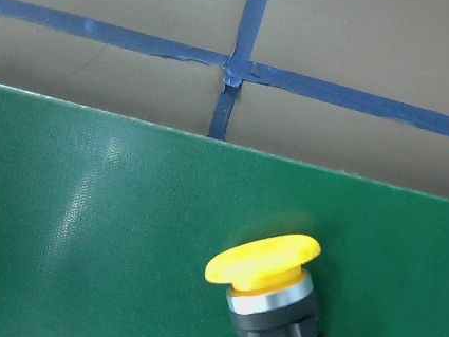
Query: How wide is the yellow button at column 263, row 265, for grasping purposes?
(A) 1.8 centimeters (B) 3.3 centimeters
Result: A
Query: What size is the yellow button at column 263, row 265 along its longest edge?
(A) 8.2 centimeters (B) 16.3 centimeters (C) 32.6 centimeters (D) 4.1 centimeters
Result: D
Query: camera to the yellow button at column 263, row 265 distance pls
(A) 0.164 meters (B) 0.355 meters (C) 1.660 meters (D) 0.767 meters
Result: A
